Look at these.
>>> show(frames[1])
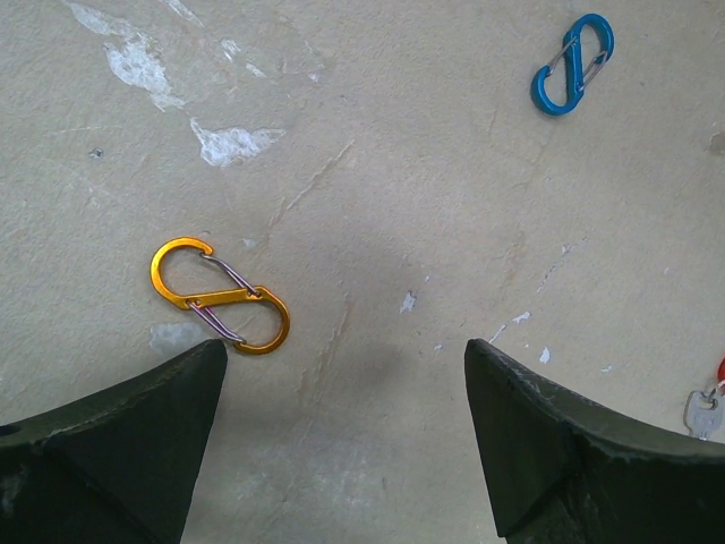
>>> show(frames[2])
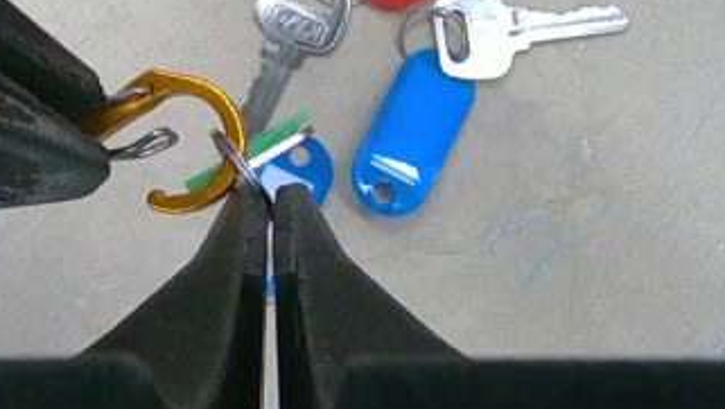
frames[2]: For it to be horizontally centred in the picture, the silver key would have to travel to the left.
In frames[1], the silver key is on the right.
